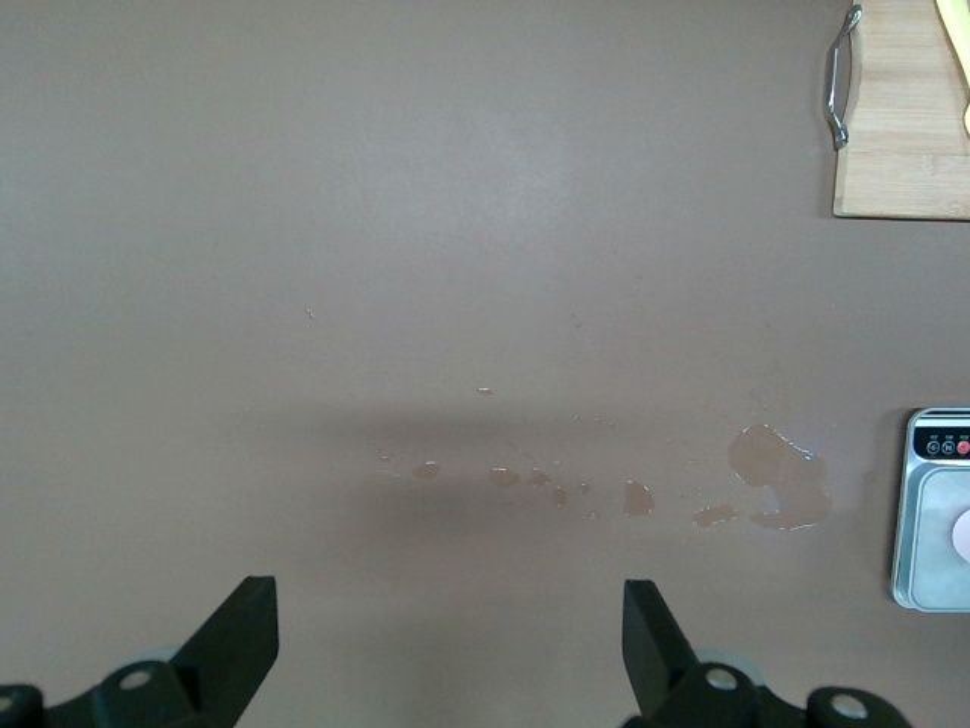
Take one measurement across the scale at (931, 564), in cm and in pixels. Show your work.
Real span ≈ 19.5 cm
Edges: (931, 410), (931, 611)
Span in the image = 611 - 410 = 201 px
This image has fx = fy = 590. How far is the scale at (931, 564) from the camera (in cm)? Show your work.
Depth = focal length × real span / span in the image = 590 × 19.5 / 201 = 57.2 cm
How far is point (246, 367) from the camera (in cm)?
55.6
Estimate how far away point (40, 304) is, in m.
0.545
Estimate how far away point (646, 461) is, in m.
0.573
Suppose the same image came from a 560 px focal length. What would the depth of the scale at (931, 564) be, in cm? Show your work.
Depth = focal length × real span / span in the image = 560 × 19.5 / 201 = 54.3 cm
